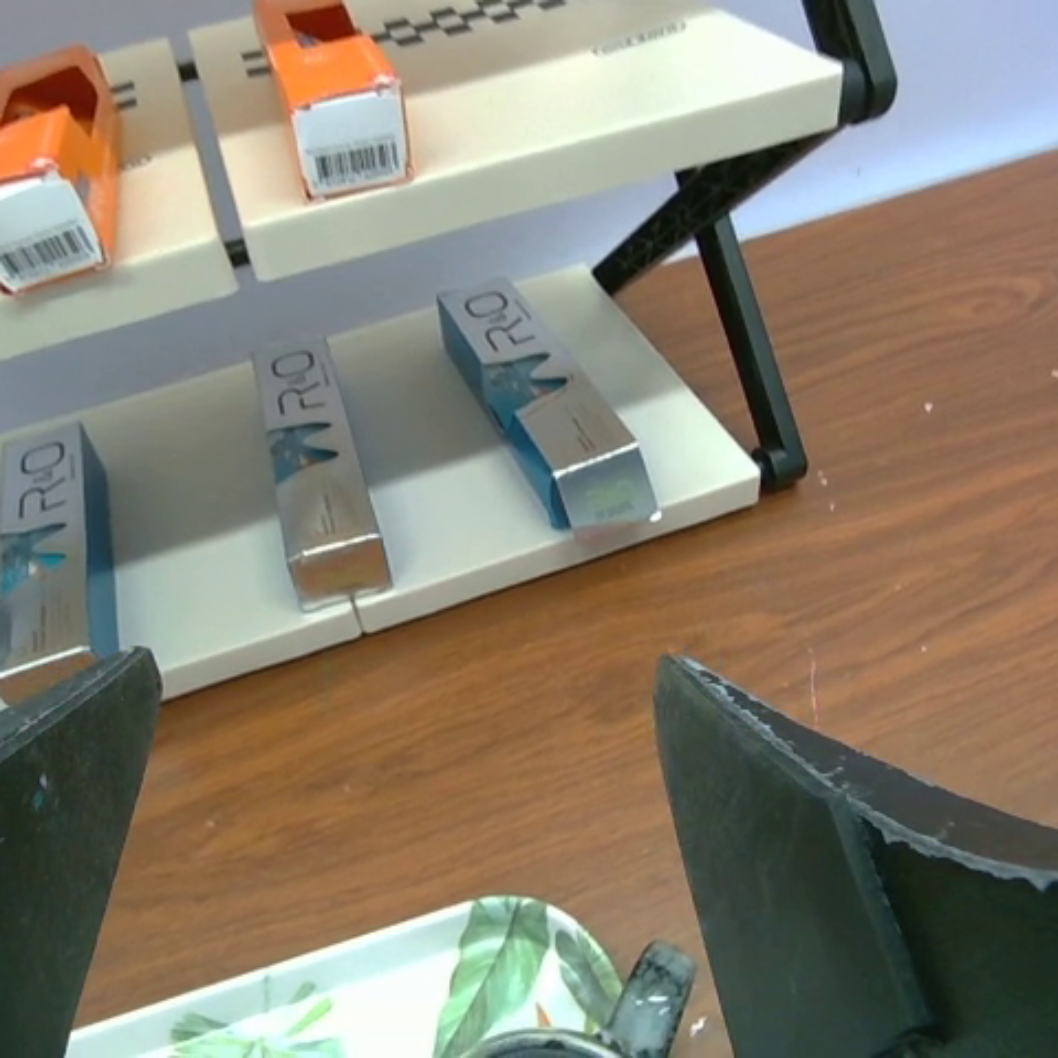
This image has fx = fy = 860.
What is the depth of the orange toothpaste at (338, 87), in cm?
27.7
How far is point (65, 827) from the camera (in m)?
0.113
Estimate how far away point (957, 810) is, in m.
0.083
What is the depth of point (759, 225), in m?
0.688
